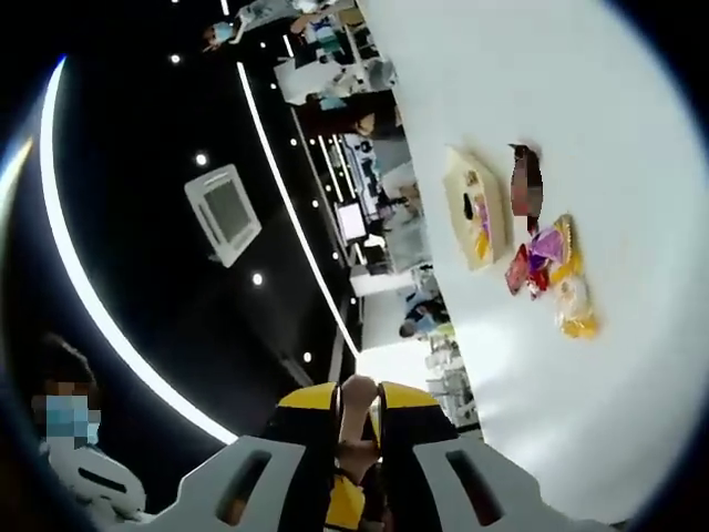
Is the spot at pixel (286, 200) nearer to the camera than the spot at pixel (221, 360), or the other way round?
the spot at pixel (221, 360)
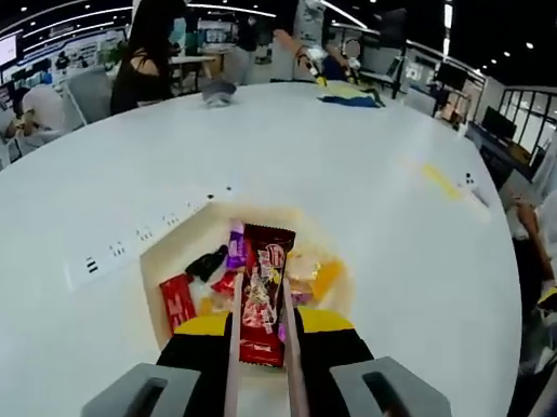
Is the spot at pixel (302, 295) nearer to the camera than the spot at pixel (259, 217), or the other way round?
the spot at pixel (302, 295)
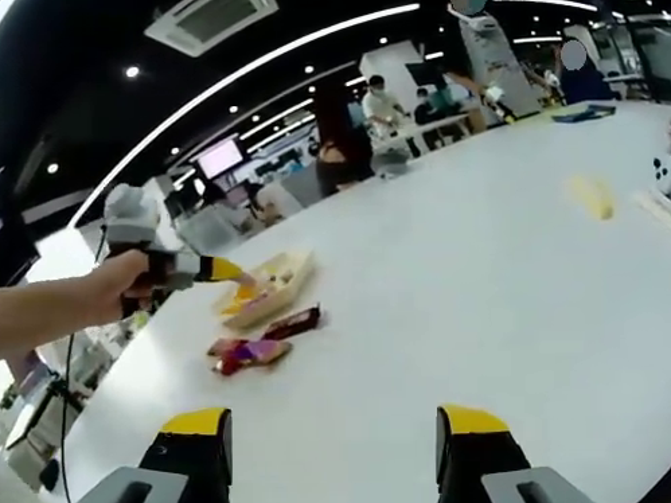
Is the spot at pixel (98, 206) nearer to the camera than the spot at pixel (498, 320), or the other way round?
the spot at pixel (498, 320)
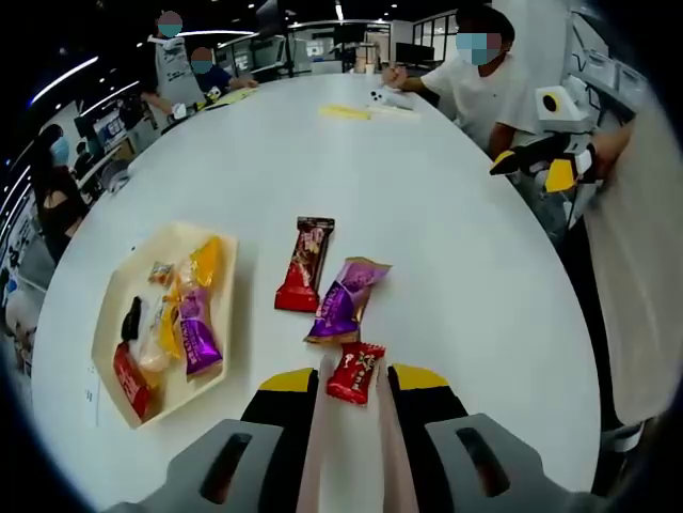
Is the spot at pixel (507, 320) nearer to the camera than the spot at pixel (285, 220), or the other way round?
the spot at pixel (507, 320)
